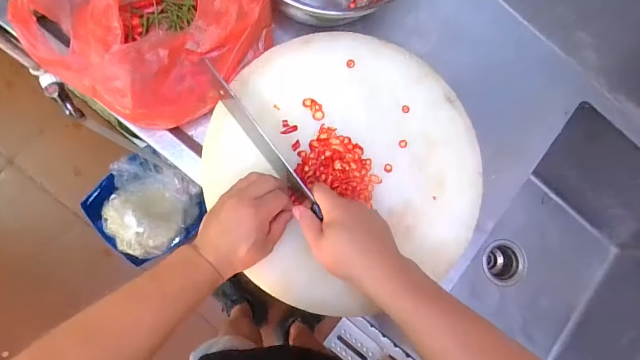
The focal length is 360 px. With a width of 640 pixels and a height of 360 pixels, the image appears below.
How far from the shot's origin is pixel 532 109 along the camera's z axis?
59.8 cm

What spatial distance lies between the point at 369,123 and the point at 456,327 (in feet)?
0.965

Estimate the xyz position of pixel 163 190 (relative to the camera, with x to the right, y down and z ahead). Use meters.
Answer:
(-0.469, 0.032, 1.089)

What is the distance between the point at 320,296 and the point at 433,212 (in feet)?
0.649

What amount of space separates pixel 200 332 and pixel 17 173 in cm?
83.6

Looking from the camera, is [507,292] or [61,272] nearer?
[507,292]

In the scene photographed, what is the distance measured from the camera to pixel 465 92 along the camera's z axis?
0.670 metres

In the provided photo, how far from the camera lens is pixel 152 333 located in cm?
32.3

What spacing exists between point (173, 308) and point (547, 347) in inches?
38.93

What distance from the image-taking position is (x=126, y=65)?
1.449 ft

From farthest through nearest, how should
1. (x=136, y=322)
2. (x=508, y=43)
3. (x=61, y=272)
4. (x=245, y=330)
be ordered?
(x=61, y=272), (x=245, y=330), (x=508, y=43), (x=136, y=322)

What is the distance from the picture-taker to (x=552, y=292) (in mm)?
965

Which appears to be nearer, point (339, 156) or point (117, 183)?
point (339, 156)

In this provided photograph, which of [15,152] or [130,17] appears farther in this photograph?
[15,152]

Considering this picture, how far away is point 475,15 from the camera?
1.973 feet

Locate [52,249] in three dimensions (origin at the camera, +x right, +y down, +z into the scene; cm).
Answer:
(-93.7, 24.4, 127.9)

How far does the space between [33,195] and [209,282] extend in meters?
1.247

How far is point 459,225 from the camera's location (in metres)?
0.513

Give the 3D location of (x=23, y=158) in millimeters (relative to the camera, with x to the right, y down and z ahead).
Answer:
(-1035, -77, 1271)

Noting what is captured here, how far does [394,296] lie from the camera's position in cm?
34.3

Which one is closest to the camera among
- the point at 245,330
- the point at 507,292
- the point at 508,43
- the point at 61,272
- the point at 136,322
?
the point at 136,322

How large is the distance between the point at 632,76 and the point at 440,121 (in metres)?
0.373

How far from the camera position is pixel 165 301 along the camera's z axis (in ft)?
1.124
